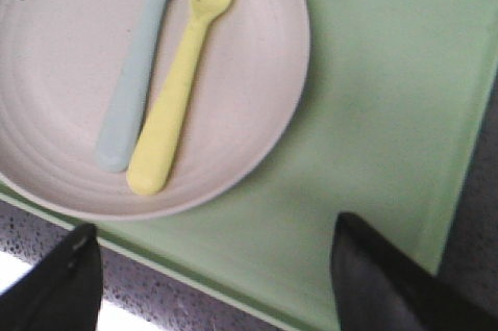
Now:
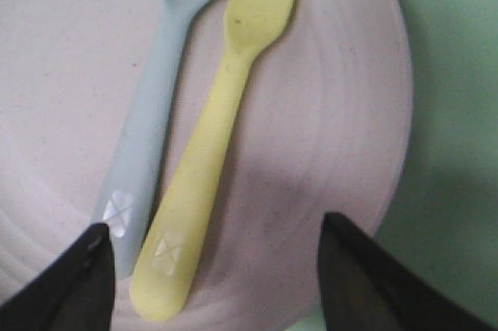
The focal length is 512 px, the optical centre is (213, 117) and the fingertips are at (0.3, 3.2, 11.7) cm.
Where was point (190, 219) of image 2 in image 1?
[168, 127]
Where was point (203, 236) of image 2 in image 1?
[177, 139]
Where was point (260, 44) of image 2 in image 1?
[214, 13]
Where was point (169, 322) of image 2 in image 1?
[153, 196]
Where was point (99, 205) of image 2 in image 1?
[105, 123]
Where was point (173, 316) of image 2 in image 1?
[156, 193]
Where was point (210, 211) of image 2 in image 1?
[182, 121]
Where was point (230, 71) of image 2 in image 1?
[193, 30]
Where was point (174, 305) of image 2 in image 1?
[156, 186]
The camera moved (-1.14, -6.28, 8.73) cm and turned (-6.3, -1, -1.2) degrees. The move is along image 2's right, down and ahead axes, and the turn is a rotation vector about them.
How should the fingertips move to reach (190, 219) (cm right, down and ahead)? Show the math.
Match in image 1: (168, 127)
Lens distortion: small
Without the rotation = (168, 127) rotated by (6.3, 1, 1.2) degrees = (177, 70)
Shift in y = 70 − 219 = -149 px
Pixels from centre = 70 − 117 = -47 px
Depth = (focal length × move down − pixels from centre × move ahead) ÷ shift = (512 × (-6.28) − (-47) × 8.73) ÷ (-149) = (-3215.36 − (-410.31)) ÷ (-149) = -2805.05 ÷ (-149) = 18.8 cm
Right of the camera = (x − centre x) × depth ÷ focal length = (190 − 213) × 18.8 ÷ 512 = -0.8 cm
Down from the camera = (y − centre y) × depth ÷ focal length = (219 − 117) × 18.8 ÷ 512 = 3.7 cm
Offset = (right, down, depth) − fingertips = (-0.8, 3.7, 18.8) − (0.3, 3.2, 11.7) = (-1.1, 0.5, 7.1) cm
Would the fingertips close on that exact spot? no
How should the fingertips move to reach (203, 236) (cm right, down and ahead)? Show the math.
Match in image 1: (177, 139)
Lens distortion: small
Without the rotation = (177, 139) rotated by (6.3, 1, 1.2) degrees = (186, 82)
Shift in y = 82 − 236 = -154 px
Pixels from centre = 82 − 117 = -35 px
Depth = (focal length × move down − pixels from centre × move ahead) ÷ shift = (512 × (-6.28) − (-35) × 8.73) ÷ (-154) = (-3215.36 − (-305.55)) ÷ (-154) = -2909.81 ÷ (-154) = 18.9 cm
Right of the camera = (x − centre x) × depth ÷ focal length = (203 − 213) × 18.9 ÷ 512 = -0.4 cm
Down from the camera = (y − centre y) × depth ÷ focal length = (236 − 117) × 18.9 ÷ 512 = 4.4 cm
Offset = (right, down, depth) − fingertips = (-0.4, 4.4, 18.9) − (0.3, 3.2, 11.7) = (-0.7, 1.2, 7.2) cm
Would the fingertips close on that exact spot? no
